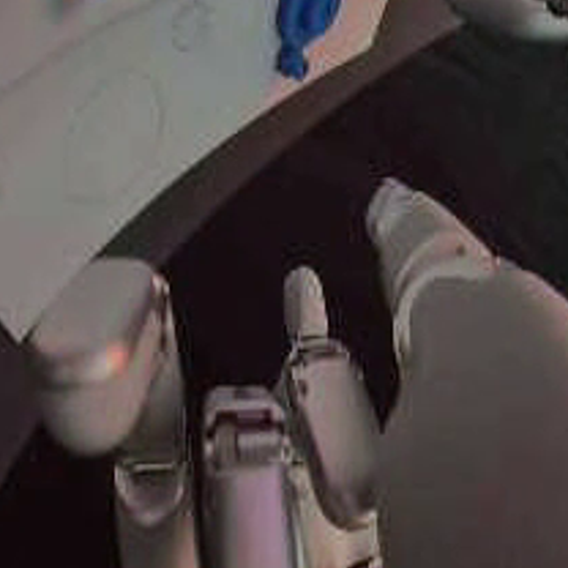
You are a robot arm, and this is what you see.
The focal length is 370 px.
Query: Say the depth of the spot at (x=531, y=255). Tell me briefly.
Result: The spot at (x=531, y=255) sits 85.6 cm from the camera.
Query: Less than 30 cm from the camera: is that where the spot at (x=195, y=55) is? Yes or no?
Result: yes
Query: Which is the far one, the spot at (x=187, y=228) or the spot at (x=137, y=64)? Use a full sentence.
Result: Measured from the camera, the farther of the spot at (x=187, y=228) and the spot at (x=137, y=64) is the spot at (x=187, y=228).
Query: Depth to the spot at (x=88, y=148), please. Use a full sentence.
Result: The z-distance from the camera to the spot at (x=88, y=148) is 17.8 cm.
Query: Which of the two, the spot at (x=539, y=113) or the spot at (x=208, y=107), is further from the camera? Use a full sentence.
Result: Looking at the spot at (x=539, y=113) and the spot at (x=208, y=107), the one further back is the spot at (x=539, y=113).
Query: Determine the distance from the spot at (x=187, y=228) to the spot at (x=531, y=255). Use a full sentence.
Result: The 3D distance between the spot at (x=187, y=228) and the spot at (x=531, y=255) comes to 92.4 cm.
